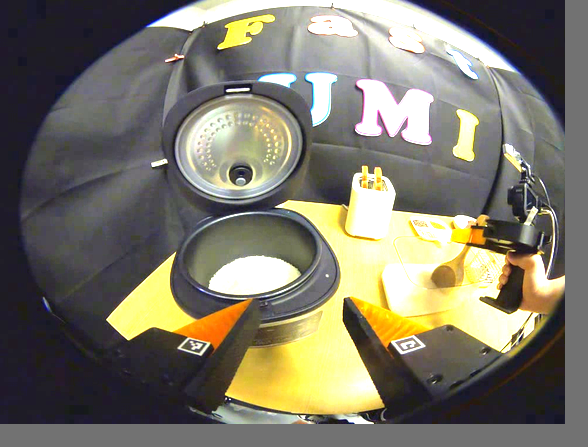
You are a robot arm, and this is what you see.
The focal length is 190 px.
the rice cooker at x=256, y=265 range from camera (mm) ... 351
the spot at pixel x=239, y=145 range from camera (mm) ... 279
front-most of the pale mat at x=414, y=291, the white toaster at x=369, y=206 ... pale mat
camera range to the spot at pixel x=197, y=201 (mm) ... 317
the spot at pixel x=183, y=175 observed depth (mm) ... 282
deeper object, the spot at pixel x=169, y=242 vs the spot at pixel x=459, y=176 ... spot at pixel x=169, y=242
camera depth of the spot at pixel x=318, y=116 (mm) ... 661
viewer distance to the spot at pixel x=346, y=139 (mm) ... 676
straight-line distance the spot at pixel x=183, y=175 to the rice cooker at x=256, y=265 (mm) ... 230
